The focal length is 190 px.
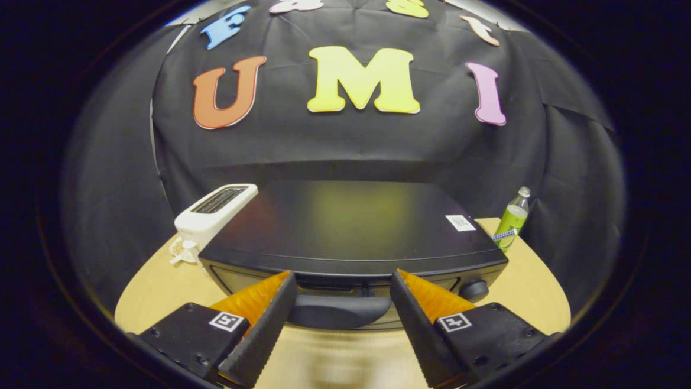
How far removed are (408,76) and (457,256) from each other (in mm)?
632

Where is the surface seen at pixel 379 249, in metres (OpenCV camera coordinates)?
(0.031, 0.057, 0.166)

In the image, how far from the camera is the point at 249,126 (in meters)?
0.521

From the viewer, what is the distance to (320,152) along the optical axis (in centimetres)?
55.9

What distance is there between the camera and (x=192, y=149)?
51.9 centimetres

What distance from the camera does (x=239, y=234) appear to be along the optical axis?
18.1 cm

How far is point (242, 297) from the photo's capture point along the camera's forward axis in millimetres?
87

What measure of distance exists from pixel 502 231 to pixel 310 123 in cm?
63.0

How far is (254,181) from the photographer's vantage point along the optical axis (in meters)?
0.576

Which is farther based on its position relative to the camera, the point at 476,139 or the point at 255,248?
the point at 476,139

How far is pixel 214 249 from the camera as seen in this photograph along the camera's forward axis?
6.06 inches

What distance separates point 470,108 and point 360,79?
40.5 centimetres

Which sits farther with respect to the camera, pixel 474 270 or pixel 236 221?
pixel 236 221

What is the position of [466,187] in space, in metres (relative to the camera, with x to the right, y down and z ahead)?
(0.448, -0.033, 0.607)

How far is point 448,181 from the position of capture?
23.49 inches

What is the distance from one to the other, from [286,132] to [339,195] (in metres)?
0.379

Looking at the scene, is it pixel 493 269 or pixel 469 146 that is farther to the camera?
pixel 469 146
